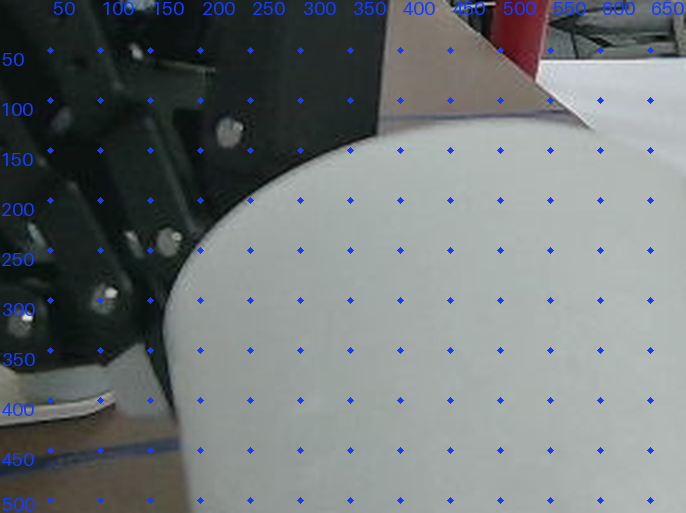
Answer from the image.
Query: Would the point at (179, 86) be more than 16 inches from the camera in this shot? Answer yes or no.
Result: no
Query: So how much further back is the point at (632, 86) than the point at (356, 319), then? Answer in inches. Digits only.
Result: 54.3
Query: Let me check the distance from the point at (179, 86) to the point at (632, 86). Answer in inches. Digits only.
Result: 54.7
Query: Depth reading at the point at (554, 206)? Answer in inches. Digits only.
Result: 5.0
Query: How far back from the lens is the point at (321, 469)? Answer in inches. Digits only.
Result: 4.8
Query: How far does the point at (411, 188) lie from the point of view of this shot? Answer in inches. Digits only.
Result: 5.0
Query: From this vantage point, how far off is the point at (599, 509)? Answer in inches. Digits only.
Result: 4.4
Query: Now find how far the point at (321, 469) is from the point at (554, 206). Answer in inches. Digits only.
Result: 1.5
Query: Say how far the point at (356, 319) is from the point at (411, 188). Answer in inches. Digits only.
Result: 0.6
